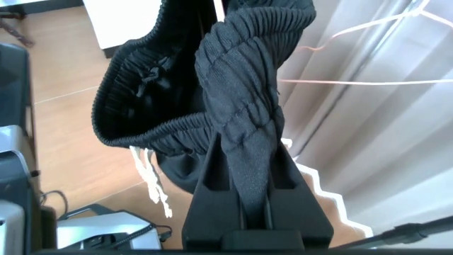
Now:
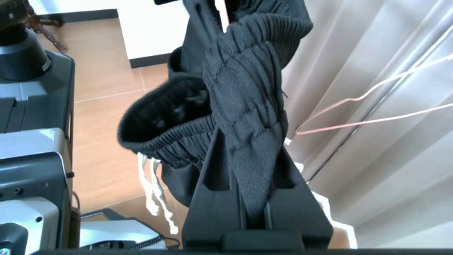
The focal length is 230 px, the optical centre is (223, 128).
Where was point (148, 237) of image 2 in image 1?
[139, 227]
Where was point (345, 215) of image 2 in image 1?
[334, 184]
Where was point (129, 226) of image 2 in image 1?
[120, 218]
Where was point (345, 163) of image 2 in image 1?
[329, 134]
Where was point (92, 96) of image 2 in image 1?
[67, 91]
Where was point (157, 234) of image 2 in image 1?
[148, 223]
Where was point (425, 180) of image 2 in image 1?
[404, 142]
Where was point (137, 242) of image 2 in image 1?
[128, 233]
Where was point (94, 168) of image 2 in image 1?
[78, 165]
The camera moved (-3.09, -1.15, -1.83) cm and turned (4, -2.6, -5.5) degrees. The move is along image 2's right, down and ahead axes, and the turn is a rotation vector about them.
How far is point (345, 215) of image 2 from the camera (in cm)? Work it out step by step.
In image 1: (334, 184)
Lens distortion: small
Corrected for the turn = (334, 184) rotated by (-4, 2.6, 5.5) degrees = (343, 214)
Shift in x = 343 - 345 = -2 px, too small to triangulate
Depth by eye ≈ 123.0 cm
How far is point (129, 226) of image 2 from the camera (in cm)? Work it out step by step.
In image 1: (120, 218)
Lens distortion: small
Corrected for the turn = (120, 218) rotated by (-4, 2.6, 5.5) degrees = (121, 225)
Shift in x = 121 - 129 = -8 px, too small to triangulate
Depth by eye ≈ 95.7 cm
